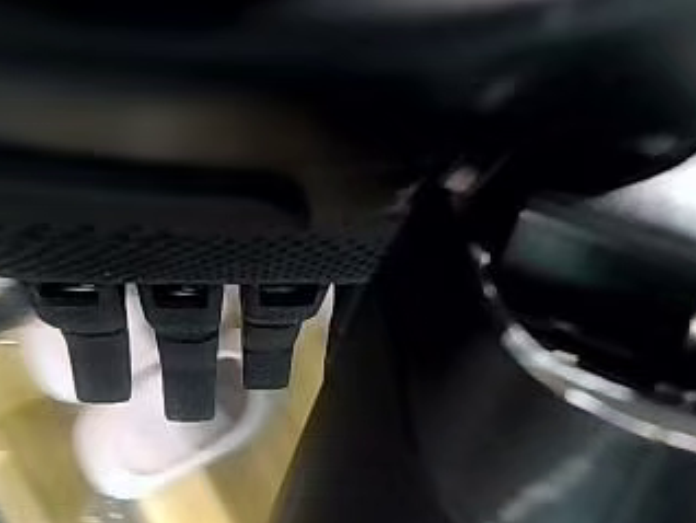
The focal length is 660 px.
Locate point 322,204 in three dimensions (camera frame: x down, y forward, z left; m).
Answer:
(-0.006, 0.070, 0.003)

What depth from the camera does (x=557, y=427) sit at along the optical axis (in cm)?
5.4

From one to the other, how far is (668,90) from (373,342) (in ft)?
0.105

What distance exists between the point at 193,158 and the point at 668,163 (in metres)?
0.042

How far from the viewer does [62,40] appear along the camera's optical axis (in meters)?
0.055

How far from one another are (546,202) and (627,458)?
2.2cm

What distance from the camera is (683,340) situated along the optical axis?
0.067 m

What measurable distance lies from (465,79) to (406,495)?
0.036 m

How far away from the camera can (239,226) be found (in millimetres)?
75

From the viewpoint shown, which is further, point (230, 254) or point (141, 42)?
point (230, 254)

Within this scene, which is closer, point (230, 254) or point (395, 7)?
point (395, 7)

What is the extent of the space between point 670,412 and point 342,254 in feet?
0.136

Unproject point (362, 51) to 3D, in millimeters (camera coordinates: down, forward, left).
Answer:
(-16, 55, -1)

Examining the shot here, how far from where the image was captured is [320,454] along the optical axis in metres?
0.067

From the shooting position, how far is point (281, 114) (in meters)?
0.060

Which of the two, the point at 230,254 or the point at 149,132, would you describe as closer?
the point at 149,132

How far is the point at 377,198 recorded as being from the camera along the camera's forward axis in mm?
69

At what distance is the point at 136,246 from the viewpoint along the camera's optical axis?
7.9 cm

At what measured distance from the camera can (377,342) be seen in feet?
0.210

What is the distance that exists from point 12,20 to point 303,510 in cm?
5.3

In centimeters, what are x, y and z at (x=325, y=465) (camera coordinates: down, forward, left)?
(2.1, 6.7, 0.2)
